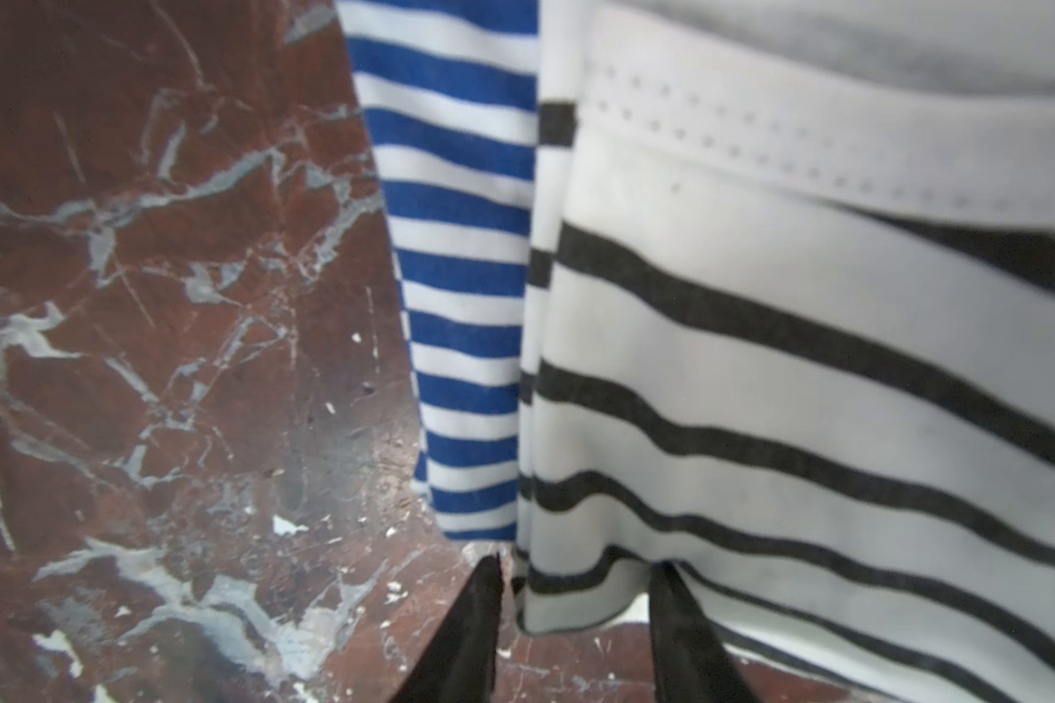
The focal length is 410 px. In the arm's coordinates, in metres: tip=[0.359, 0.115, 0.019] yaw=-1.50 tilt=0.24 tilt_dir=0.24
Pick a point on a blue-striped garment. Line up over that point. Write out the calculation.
Blue-striped garment: pixel (439, 34)
Going straight down, the gripper lands at: (573, 573)
Offset right in the image ≈ -0.019 m
Offset up in the image ≈ 0.098 m
Image right, in the arm's axes = (cos(yaw), sin(yaw)) = (cos(-1.50), sin(-1.50)) = (0.071, -0.997)
Image up, in the arm's axes = (-sin(yaw), cos(yaw)) = (0.997, 0.071)
Move = offset right × image right + offset up × image up = -0.019 × (0.071, -0.997) + 0.098 × (0.997, 0.071) = (0.096, 0.026) m
New position = tip + move = (0.359, 0.115) + (0.096, 0.026) = (0.455, 0.141) m
Length of the move = √(0.096² + 0.026²) = 0.099 m
Lined up to begin with (within 0.02 m)? 0.099 ≥ 0.02, so no
